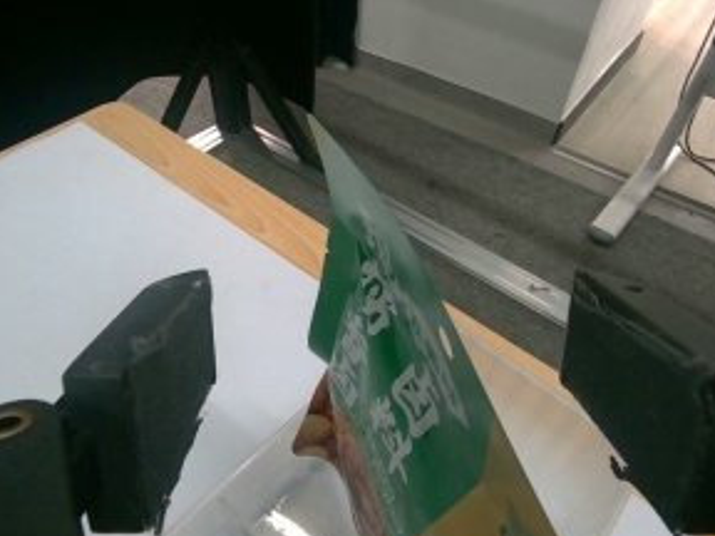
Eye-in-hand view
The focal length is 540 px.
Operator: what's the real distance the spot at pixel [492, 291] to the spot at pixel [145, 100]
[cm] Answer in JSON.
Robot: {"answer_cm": 124.0}
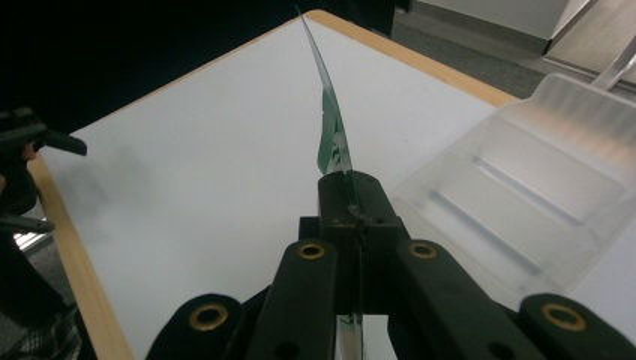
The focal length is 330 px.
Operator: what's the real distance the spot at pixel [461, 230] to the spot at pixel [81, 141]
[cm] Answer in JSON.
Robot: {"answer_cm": 43.5}
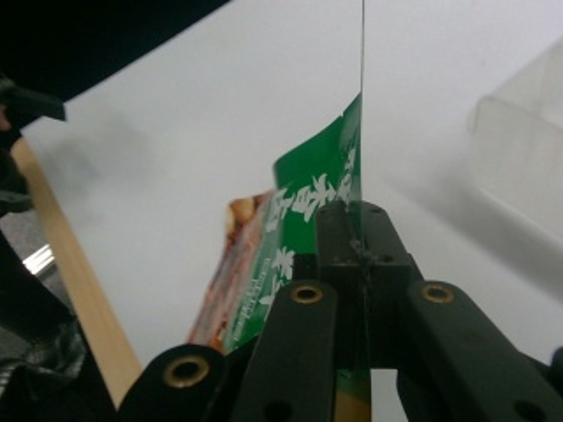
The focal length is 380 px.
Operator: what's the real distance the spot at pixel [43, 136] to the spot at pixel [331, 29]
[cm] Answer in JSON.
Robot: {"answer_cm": 35.7}
